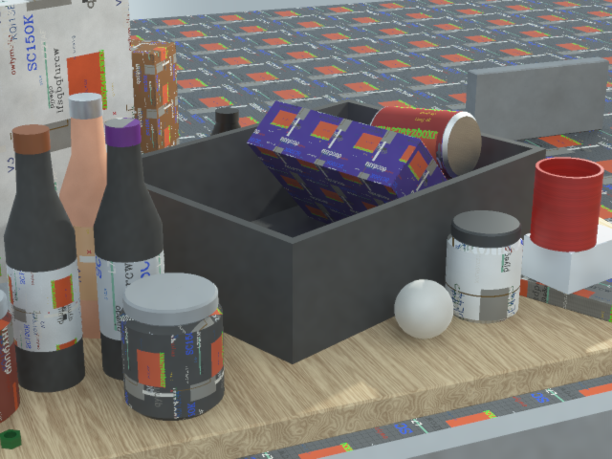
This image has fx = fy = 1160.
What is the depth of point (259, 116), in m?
4.072
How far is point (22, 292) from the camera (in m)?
0.982
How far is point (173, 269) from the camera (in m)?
1.158
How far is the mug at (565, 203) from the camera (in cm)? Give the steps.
Real span ≈ 6.5 cm
Opposite edges: (533, 201), (599, 207)
Span in the image = √((599 - 533)² + (207 - 201)²) = 66 px
Depth = focal length × real span / span in the image = 1160 × 6.5 / 66 = 114.2 cm
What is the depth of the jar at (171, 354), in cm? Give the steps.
Real span ≈ 12.6 cm
Opposite edges: (169, 272), (174, 420)
Span in the image = √((174 - 169)² + (420 - 272)²) = 148 px
Depth = focal length × real span / span in the image = 1160 × 12.6 / 148 = 98.8 cm
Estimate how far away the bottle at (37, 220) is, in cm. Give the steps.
Real span ≈ 23.5 cm
Opposite edges: (30, 124), (51, 391)
Span in the image = √((51 - 30)² + (391 - 124)²) = 268 px
Depth = focal length × real span / span in the image = 1160 × 23.5 / 268 = 101.7 cm
